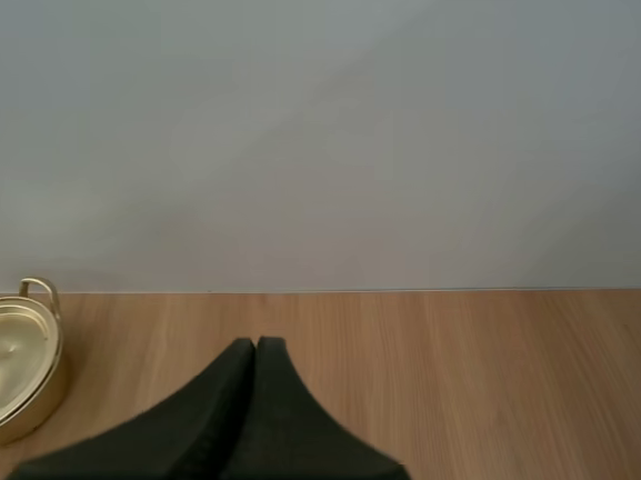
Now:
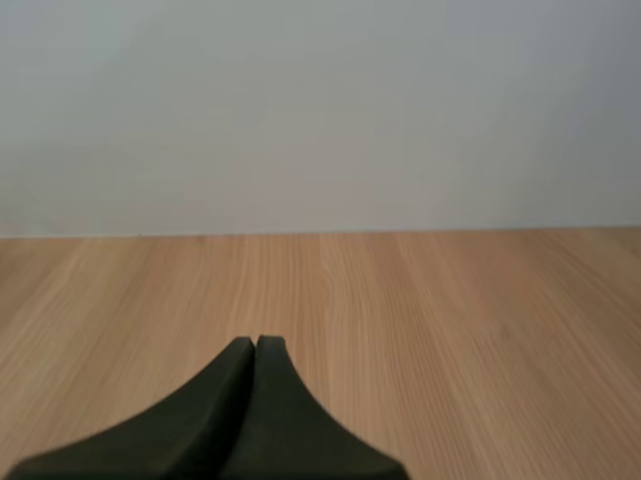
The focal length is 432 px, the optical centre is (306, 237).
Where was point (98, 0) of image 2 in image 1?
[173, 154]
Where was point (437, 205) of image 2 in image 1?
[461, 275]
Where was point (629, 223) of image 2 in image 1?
[631, 285]
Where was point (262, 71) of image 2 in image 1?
[316, 197]
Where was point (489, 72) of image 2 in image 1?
[519, 196]
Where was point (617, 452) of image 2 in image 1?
out of view
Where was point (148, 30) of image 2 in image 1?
[216, 173]
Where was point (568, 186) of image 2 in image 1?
[579, 264]
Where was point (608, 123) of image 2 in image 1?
[624, 227]
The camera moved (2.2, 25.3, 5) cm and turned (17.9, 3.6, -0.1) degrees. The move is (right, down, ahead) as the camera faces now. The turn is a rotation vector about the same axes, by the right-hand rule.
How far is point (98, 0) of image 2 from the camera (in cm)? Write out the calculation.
Match in image 1: (173, 154)
Lens distortion: small
Without the rotation = (173, 154) rotated by (-17.9, -3.6, 0.1) degrees = (144, 290)
Disparity in y = 290 - 0 = 290 px
Pixels from centre = 290 - 237 = 53 px
Depth = (focal length · move down - pixels from centre · move ahead) / disparity = (432 · 25.3 - 53 · 5) / 290 = (10929.6 - 265) / 290 = 10664.6 / 290 = 36.8 cm
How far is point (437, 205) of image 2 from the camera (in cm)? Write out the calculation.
Match in image 1: (461, 275)
Lens distortion: small
Without the rotation = (461, 275) rotated by (-17.9, -3.6, 0.1) degrees = (442, 418)
Disparity in y = 418 - 205 = 213 px
Pixels from centre = 418 - 237 = 181 px
Depth = (focal length · move down - pixels from centre · move ahead) / disparity = (432 · 25.3 - 181 · 5) / 213 = (10929.6 - 905) / 213 = 10024.6 / 213 = 47.1 cm
